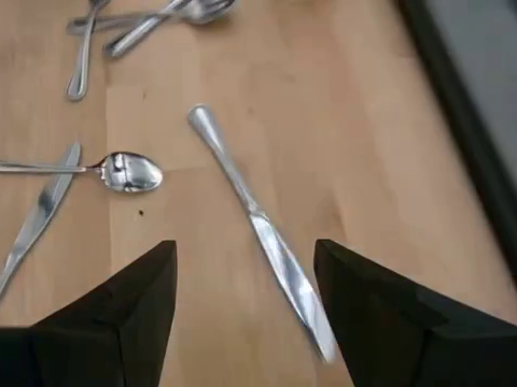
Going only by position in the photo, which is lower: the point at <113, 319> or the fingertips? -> the point at <113, 319>
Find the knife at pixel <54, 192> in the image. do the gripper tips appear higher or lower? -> lower
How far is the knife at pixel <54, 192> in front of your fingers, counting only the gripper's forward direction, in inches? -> approx. 7.2 in
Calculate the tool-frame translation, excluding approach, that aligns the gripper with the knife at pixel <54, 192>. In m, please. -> left by 0.143 m, then down by 0.046 m
